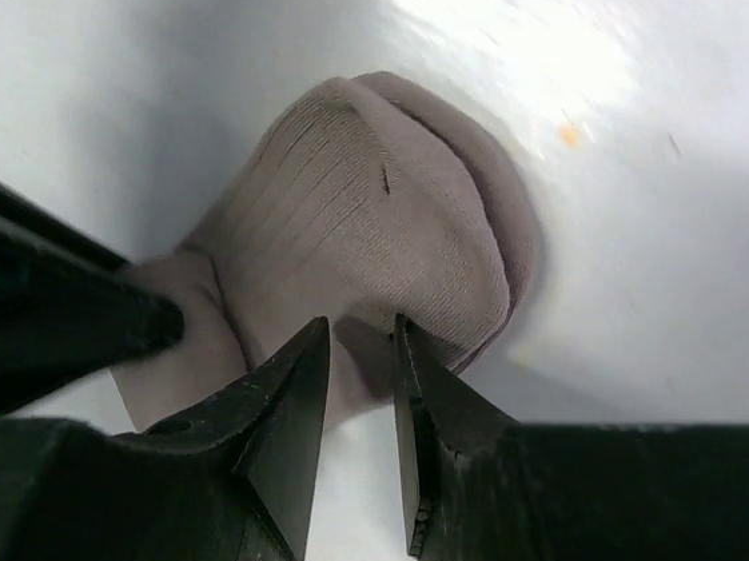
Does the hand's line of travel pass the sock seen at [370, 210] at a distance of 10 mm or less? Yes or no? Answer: No.
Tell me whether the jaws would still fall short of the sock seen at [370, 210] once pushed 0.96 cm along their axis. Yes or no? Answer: Yes.
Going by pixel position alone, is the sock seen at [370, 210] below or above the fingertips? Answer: Above.
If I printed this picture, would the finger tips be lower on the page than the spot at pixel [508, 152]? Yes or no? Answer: Yes.
